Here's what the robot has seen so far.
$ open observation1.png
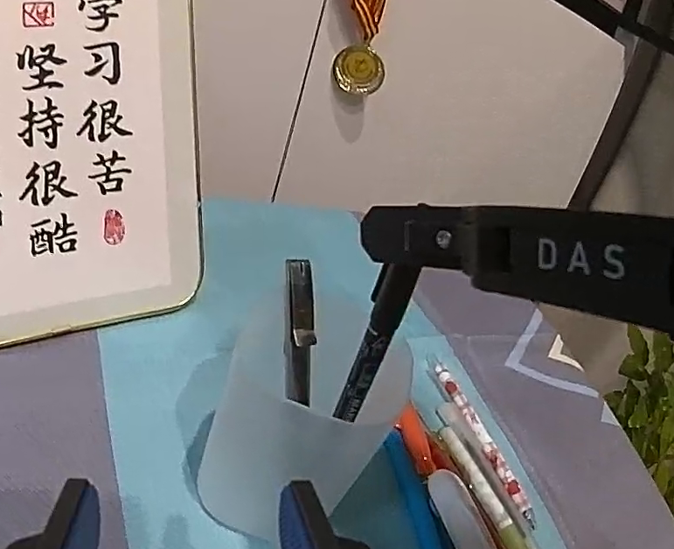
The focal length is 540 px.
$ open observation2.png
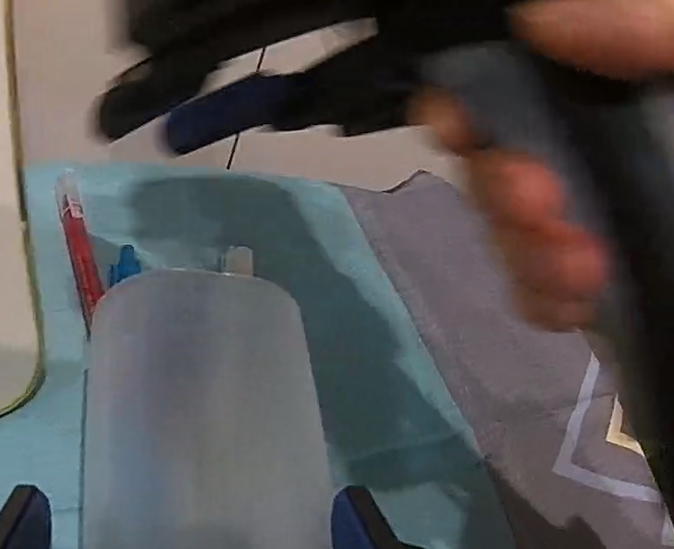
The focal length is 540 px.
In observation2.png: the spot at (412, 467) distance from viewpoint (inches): 8.5
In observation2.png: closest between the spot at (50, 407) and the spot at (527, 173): spot at (527, 173)
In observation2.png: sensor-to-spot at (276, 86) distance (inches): 6.7
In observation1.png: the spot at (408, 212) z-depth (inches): 6.5
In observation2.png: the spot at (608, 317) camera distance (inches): 3.4
